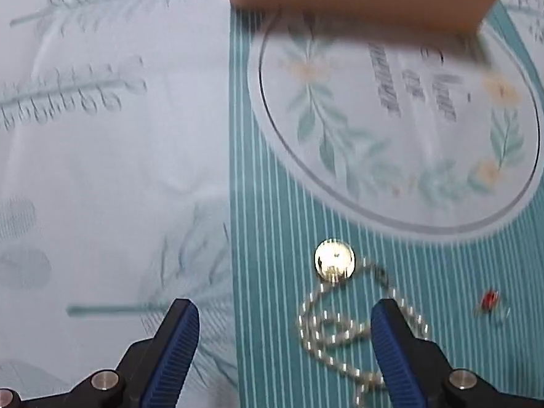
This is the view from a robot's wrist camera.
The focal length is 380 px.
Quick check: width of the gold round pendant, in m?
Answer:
0.020
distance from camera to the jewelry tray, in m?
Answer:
0.206
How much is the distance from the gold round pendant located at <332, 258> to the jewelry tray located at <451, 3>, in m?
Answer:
0.182
